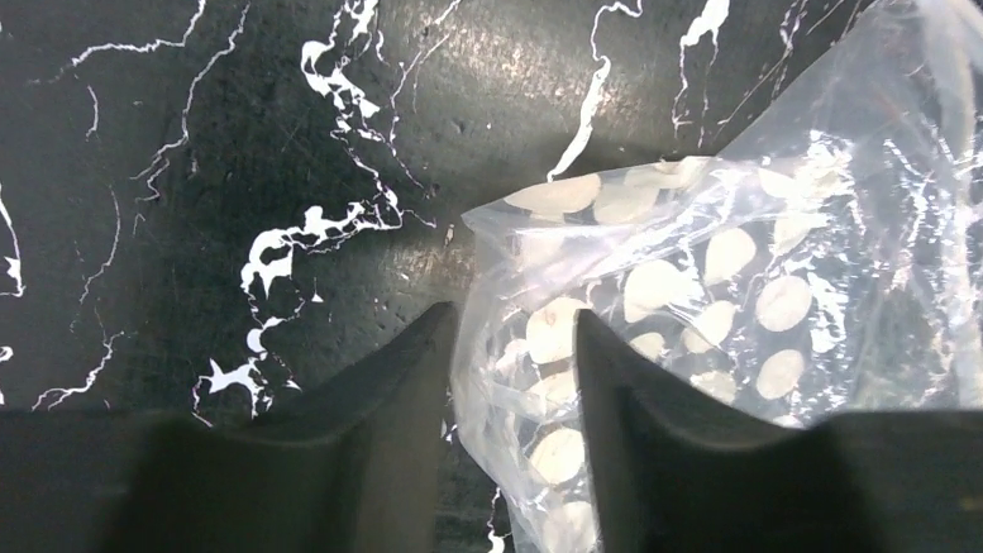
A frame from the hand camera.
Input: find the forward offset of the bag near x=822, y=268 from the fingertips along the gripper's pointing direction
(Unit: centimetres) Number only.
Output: 6.1
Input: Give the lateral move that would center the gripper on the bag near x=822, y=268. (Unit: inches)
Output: right: 5.1
